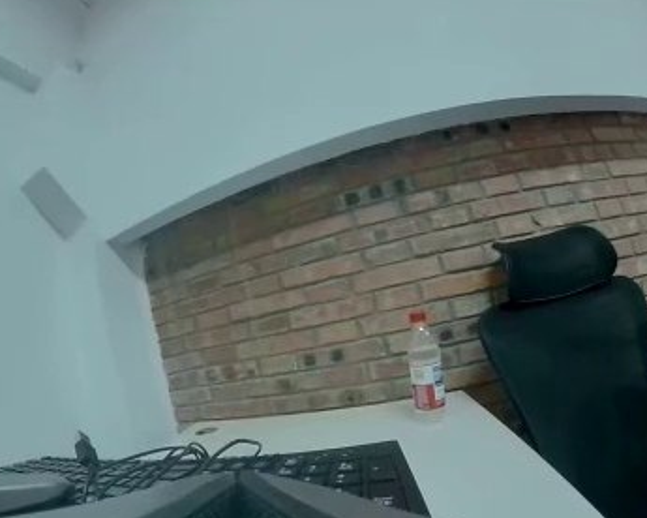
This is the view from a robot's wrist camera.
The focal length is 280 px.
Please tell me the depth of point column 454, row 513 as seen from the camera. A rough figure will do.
around 0.26m
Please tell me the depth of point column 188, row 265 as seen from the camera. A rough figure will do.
around 0.93m
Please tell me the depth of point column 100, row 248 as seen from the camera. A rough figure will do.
around 0.79m
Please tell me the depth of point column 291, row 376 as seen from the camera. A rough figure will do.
around 0.81m
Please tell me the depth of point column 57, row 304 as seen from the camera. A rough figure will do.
around 0.65m
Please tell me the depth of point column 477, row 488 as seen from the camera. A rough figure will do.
around 0.30m
